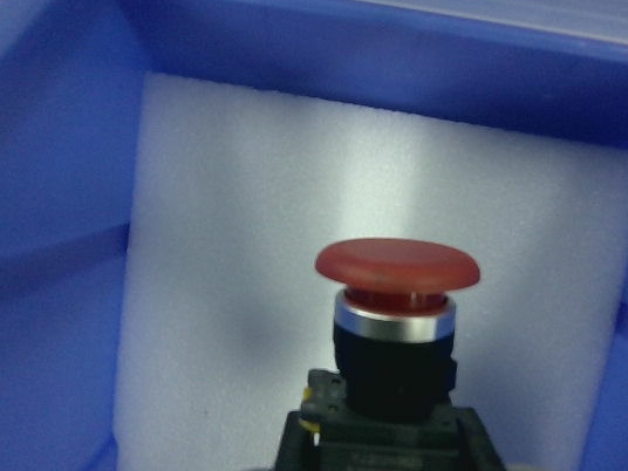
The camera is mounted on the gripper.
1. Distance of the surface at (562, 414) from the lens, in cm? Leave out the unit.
19.3
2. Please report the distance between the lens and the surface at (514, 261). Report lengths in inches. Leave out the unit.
7.4
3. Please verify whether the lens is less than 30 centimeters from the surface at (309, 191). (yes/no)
Yes
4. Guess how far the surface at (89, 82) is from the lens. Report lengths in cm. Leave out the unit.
15.3
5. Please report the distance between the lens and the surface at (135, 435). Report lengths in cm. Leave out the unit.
20.9
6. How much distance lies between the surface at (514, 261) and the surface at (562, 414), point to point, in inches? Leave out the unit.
2.3
